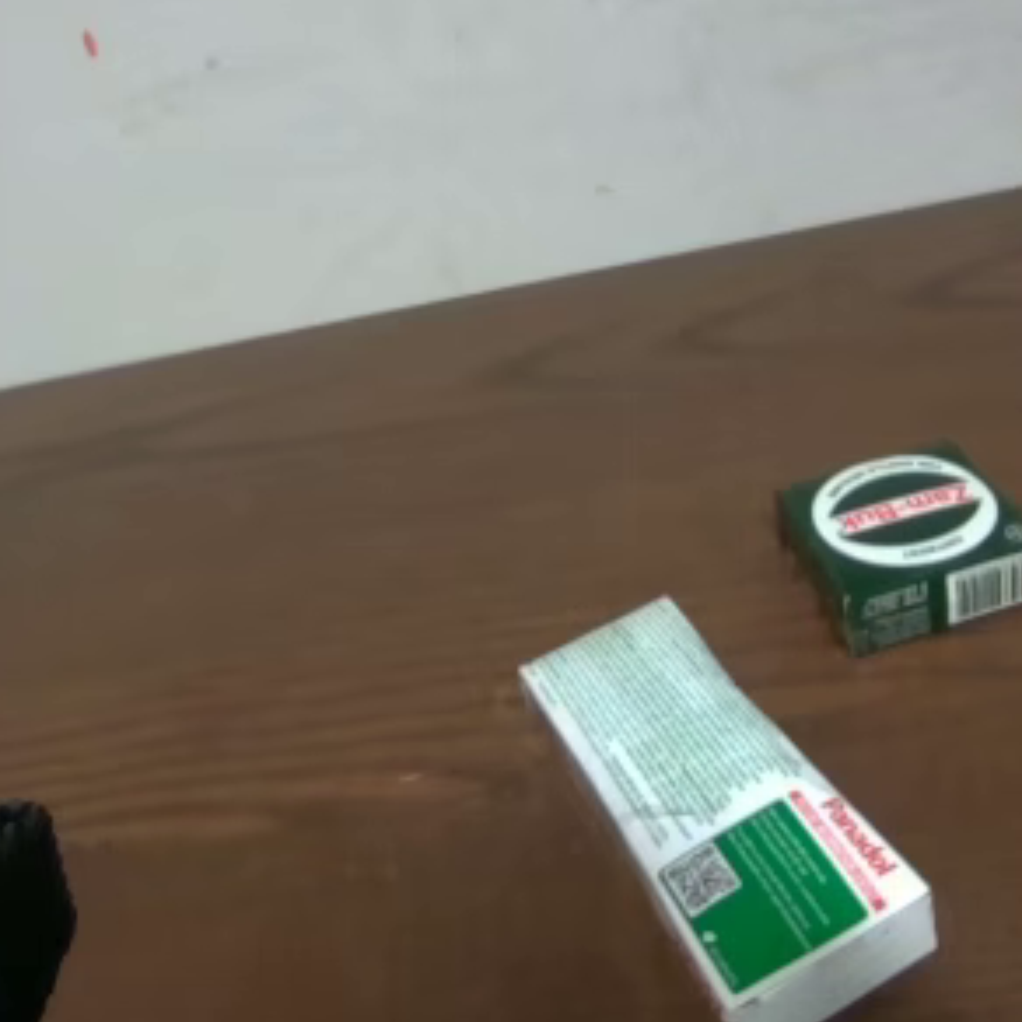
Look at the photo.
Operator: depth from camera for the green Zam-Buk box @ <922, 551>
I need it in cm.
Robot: 33.5 centimeters.
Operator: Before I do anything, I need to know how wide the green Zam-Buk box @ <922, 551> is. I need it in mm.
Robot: 65 millimeters.
